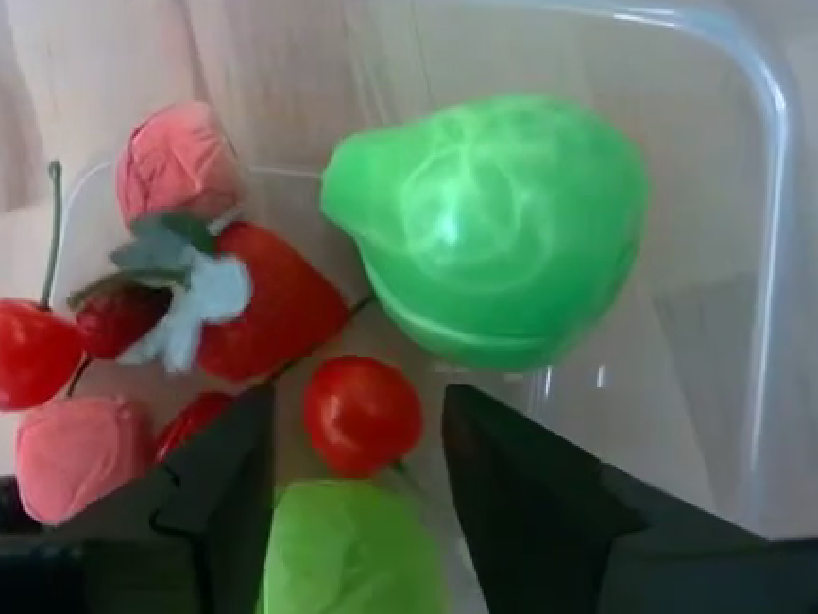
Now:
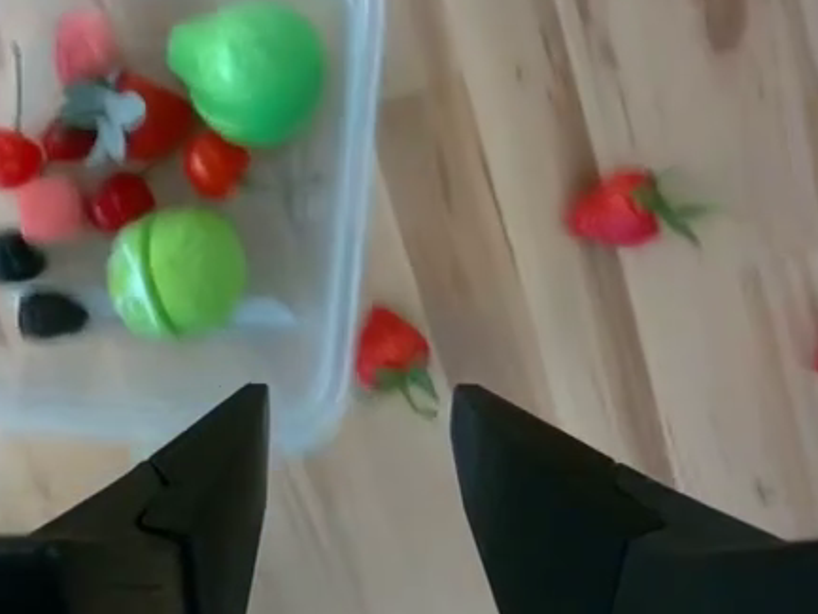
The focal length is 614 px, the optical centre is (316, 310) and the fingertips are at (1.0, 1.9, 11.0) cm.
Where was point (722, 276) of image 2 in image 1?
out of view
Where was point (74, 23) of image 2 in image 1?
[159, 132]
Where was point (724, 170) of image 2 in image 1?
out of view
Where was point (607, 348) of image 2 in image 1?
out of view
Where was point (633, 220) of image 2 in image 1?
out of view
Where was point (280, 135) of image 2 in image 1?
[535, 357]
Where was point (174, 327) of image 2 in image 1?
out of view
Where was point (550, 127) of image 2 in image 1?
out of view
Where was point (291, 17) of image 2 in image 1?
[603, 132]
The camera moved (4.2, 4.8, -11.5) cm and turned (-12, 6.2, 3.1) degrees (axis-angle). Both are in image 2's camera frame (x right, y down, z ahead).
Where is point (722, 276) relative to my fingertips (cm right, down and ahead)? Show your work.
Same point in image 1: out of view, so can't triangulate
Depth by eye ≈ 26.5 cm
Right of the camera ≈ 17.7 cm
Down from the camera ≈ -1.5 cm
Offset = (right, down, depth) - fingertips = (17.7, -1.5, 26.5) - (1.0, 1.9, 11.0) = (16.7, -3.4, 15.5) cm
Would the fingertips close on that exact spot? no
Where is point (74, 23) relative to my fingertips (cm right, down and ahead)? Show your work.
Same point in image 1: (159, 132)
Lens distortion: small, but the shift is too small to rely on once the turn is undone
Depth by eye ≈ 23.6 cm
Right of the camera = (x - centre x) * depth / focal length = (74 - 316) * 23.6 / 614 = -9.3 cm
Down from the camera = (y - centre y) * depth / focal length = (23 - 310) * 23.6 / 614 = -11.0 cm
Offset = (right, down, depth) - fingertips = (-9.3, -11.0, 23.6) - (1.0, 1.9, 11.0) = (-10.3, -12.9, 12.6) cm
Would the fingertips close on that exact spot? no
